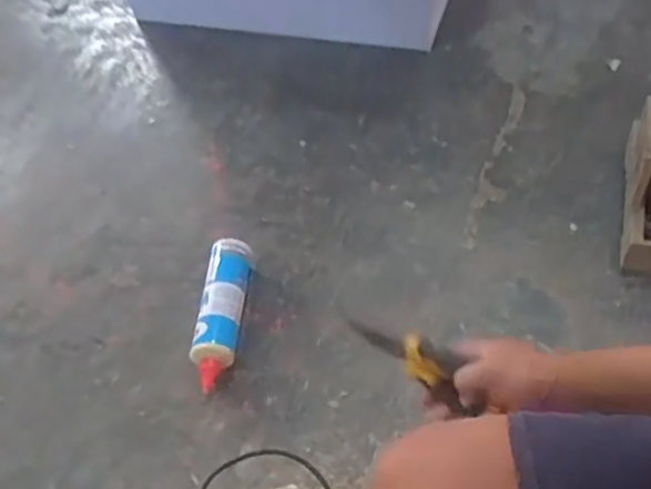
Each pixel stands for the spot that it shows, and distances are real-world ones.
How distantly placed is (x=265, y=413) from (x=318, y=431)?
0.288ft

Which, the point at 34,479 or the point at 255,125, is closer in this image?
the point at 34,479

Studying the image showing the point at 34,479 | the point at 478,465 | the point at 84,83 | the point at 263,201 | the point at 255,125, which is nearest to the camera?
the point at 478,465

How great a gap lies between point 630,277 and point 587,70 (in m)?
0.56

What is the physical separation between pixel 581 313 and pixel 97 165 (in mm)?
1016

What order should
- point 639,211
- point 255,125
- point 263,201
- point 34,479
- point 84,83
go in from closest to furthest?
point 34,479
point 639,211
point 263,201
point 255,125
point 84,83

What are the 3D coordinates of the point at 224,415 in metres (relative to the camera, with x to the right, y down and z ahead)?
(-0.147, 0.252, 1.003)

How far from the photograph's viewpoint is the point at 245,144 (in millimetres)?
1410

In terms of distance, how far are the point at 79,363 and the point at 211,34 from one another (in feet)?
2.83

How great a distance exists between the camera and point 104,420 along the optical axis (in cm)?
104.7

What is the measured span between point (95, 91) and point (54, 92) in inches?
3.78

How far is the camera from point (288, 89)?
4.797 feet

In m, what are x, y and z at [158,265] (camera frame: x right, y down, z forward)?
(-0.298, 0.041, 1.273)

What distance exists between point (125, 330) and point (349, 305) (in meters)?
0.36

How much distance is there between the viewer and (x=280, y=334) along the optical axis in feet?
3.58

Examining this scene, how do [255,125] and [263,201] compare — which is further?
[255,125]

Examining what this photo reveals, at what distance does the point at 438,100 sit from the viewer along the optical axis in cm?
137.2

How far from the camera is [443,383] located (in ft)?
2.15

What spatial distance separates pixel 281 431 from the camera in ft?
3.19

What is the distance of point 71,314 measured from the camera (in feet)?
3.82

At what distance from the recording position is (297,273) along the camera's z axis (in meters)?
1.16

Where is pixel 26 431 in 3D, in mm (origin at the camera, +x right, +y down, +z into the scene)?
(-441, 281, 1049)
